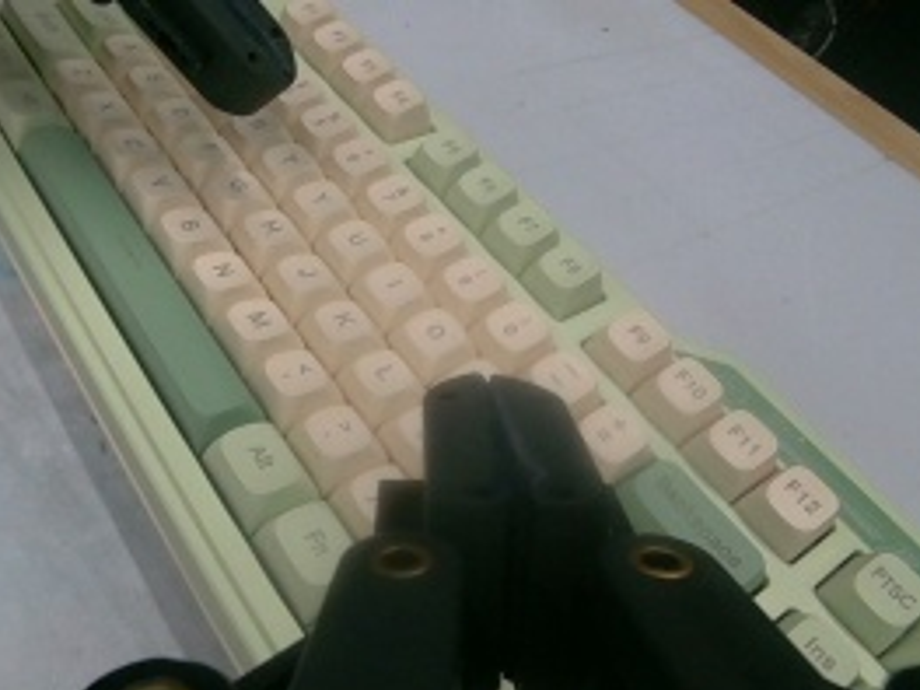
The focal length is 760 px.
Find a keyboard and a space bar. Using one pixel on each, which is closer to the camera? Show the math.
Keyboard: at (288, 260), depth ≈ 20.1 cm
Space bar: at (208, 397), depth ≈ 17.3 cm
Comparison: 17.3 < 20.1
Closer: space bar
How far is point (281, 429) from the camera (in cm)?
17.6
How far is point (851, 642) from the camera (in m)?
0.166
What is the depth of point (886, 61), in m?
1.600
